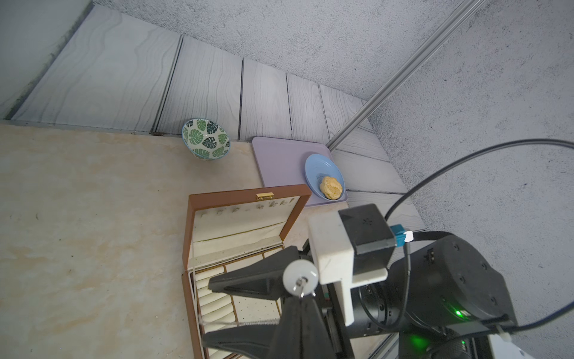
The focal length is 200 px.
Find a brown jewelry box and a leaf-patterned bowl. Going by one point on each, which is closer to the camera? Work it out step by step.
Brown jewelry box: at (240, 223), depth: about 40.5 cm
Leaf-patterned bowl: at (206, 138), depth: about 58.4 cm
Compare the depths: 40.5 < 58.4
Closer to the camera: brown jewelry box
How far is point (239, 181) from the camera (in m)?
0.597
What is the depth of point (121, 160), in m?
0.453
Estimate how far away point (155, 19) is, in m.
0.366
